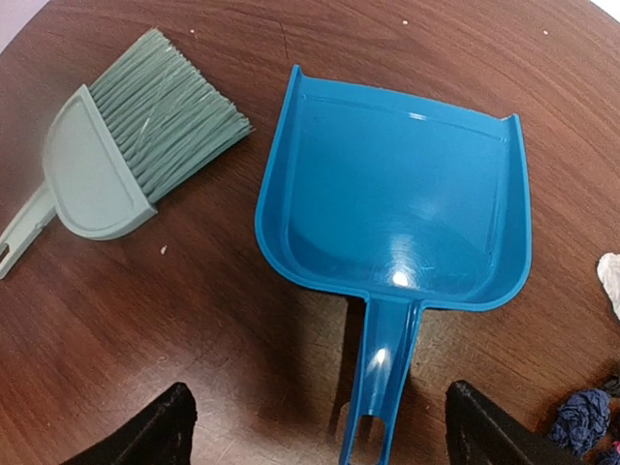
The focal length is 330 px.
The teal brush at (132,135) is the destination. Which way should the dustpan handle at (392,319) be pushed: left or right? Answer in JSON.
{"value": "left"}
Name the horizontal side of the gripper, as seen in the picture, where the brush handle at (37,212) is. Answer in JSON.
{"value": "left"}
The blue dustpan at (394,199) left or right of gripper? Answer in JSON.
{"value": "right"}
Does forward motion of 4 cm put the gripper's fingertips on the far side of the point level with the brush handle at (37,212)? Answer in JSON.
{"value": false}
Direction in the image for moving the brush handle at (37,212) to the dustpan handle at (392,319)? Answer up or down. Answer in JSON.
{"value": "down"}
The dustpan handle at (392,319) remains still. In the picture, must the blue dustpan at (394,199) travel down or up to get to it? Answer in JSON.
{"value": "down"}
